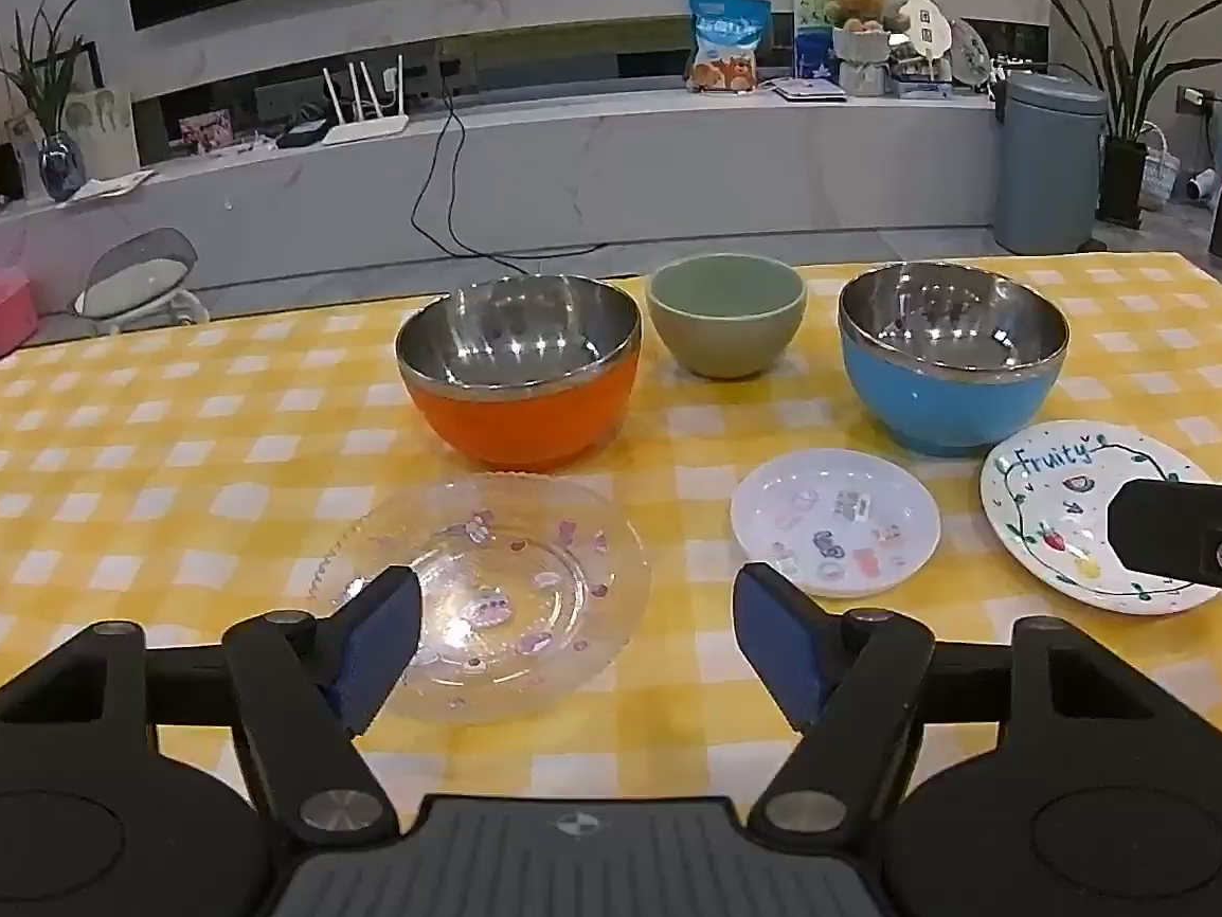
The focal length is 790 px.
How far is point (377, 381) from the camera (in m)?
0.500
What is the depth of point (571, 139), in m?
1.640
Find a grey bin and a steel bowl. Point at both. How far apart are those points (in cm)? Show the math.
Grey bin: pixel (1050, 132), depth ≈ 137.6 cm
Steel bowl: pixel (539, 347), depth ≈ 42.9 cm
Gap in the image plane ≈ 114.5 cm
Depth gap = 137.6 − 42.9 = 94.7 cm
Total distance = √(gap in the image plane² + depth gap²) = √(114.5² + 94.7²) = 148.6 cm
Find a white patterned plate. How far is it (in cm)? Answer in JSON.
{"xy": [845, 524], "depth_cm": 34.4}
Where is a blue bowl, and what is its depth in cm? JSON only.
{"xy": [956, 338], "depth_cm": 40.1}
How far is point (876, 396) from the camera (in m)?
0.368
